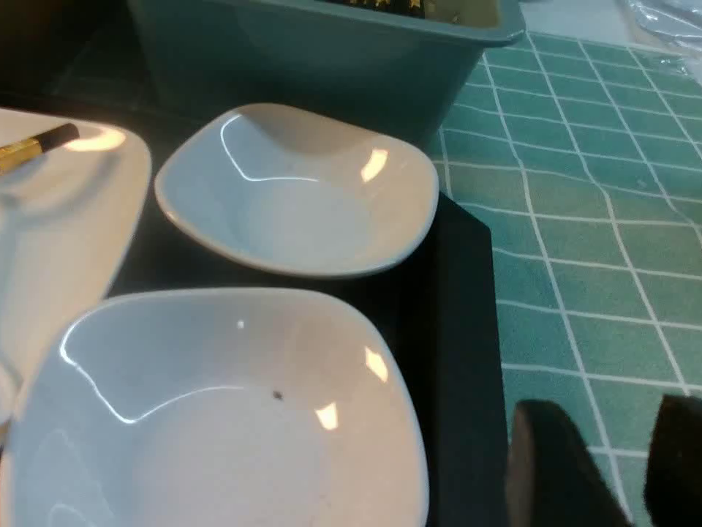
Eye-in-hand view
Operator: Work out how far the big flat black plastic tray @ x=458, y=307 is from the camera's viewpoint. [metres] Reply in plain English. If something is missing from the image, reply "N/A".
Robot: Seen from the camera, the big flat black plastic tray @ x=458, y=307 lies at a depth of 0.268 metres.
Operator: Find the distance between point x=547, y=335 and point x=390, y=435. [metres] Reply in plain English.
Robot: The Euclidean distance from point x=547, y=335 to point x=390, y=435 measures 0.119 metres.
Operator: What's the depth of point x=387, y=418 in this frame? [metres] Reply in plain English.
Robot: The scene depth at point x=387, y=418 is 0.227 metres.
